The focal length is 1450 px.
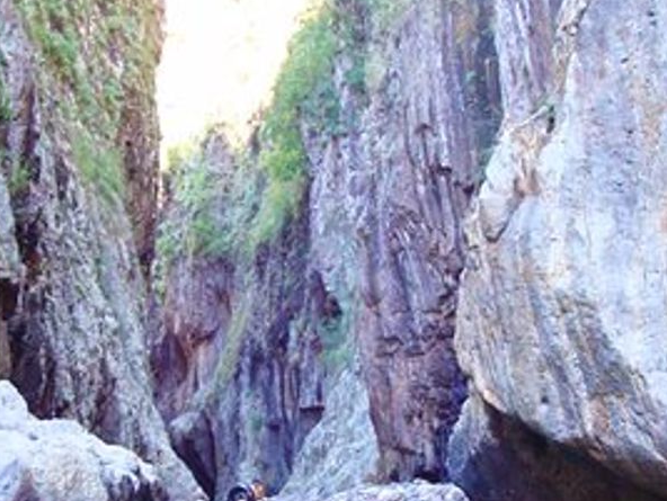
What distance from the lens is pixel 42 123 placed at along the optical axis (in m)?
40.7

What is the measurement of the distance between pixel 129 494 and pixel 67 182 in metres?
17.6

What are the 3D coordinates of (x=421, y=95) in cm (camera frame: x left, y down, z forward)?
(-235, -412, 3905)

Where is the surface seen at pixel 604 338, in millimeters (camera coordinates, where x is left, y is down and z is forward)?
(-3488, 1132, 18690)

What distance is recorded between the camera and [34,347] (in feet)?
123

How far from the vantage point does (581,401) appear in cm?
1896

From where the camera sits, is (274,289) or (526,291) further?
(274,289)

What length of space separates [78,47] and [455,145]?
1593cm

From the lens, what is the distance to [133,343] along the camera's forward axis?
45521 mm

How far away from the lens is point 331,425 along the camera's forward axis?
4965 centimetres

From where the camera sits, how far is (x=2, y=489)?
23.9m

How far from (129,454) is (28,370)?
996 centimetres

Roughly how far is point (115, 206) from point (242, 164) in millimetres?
21727

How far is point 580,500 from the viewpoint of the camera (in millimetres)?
21278

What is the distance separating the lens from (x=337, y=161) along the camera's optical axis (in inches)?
1942

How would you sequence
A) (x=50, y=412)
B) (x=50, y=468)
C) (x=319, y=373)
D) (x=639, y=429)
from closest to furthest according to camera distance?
1. (x=639, y=429)
2. (x=50, y=468)
3. (x=50, y=412)
4. (x=319, y=373)

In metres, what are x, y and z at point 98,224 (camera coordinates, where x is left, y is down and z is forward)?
(7.35, -0.80, 45.64)

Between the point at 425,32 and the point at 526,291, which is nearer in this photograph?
the point at 526,291

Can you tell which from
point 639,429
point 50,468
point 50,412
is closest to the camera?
point 639,429

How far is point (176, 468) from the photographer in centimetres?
4669

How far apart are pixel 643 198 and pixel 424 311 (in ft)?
67.9

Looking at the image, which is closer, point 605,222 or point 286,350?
point 605,222

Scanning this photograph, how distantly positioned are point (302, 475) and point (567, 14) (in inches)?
1235
